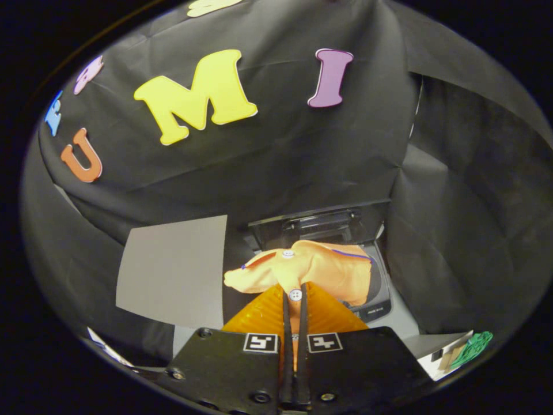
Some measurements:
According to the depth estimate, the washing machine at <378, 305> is 41.4 cm from the camera.
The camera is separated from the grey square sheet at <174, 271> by 37.0 cm.
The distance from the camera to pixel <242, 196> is 88.0 cm.
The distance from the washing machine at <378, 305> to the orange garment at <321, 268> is 46.0 cm.
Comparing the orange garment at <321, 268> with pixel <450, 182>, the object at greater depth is pixel <450, 182>.
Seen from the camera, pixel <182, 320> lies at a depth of 29.5 cm.
